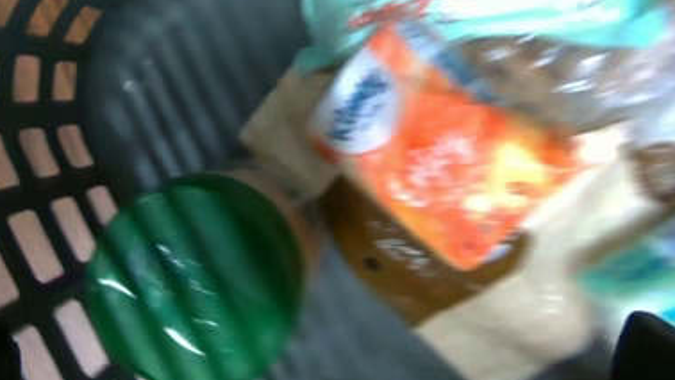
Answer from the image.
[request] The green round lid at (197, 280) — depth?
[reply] 17.2cm
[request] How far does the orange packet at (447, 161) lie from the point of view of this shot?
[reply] 18.6cm
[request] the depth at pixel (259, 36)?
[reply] 24.3cm
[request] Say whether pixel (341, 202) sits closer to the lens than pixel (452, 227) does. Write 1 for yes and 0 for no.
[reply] 0
